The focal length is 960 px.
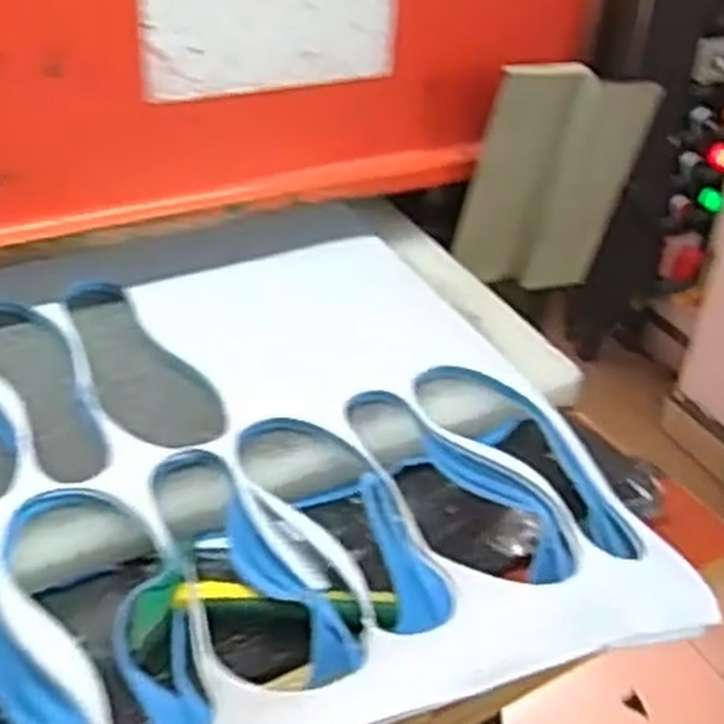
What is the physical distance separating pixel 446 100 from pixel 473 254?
0.18 m

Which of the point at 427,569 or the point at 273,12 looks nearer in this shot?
the point at 427,569

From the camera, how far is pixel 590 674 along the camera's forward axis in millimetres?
1808

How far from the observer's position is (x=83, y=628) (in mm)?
676

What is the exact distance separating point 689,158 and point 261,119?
1.814 ft

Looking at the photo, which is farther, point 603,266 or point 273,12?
point 603,266

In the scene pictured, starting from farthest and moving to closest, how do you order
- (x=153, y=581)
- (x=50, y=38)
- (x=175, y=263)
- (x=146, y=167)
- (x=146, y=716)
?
(x=175, y=263) > (x=146, y=167) > (x=50, y=38) > (x=153, y=581) > (x=146, y=716)

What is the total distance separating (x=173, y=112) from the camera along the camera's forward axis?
0.86m

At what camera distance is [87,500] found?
708 mm

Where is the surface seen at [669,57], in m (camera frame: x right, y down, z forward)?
(0.349, -0.346, 1.028)

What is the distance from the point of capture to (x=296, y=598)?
0.65 meters

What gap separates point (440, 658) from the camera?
613mm

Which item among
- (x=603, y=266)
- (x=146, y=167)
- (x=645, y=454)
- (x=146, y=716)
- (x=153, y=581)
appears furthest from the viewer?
(x=645, y=454)

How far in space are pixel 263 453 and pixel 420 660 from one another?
21.8cm

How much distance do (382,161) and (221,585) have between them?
478 millimetres

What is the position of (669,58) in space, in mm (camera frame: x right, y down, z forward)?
(349, -344, 1029)

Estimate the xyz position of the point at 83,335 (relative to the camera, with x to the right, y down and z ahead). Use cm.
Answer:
(-24.0, -2.6, 86.5)

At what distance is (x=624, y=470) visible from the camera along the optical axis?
31.55 inches

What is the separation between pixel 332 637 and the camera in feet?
2.02

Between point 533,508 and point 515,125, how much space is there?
1.470 feet

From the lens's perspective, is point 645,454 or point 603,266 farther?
point 645,454

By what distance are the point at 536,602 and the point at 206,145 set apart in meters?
0.51

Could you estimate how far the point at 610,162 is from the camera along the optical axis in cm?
102.8
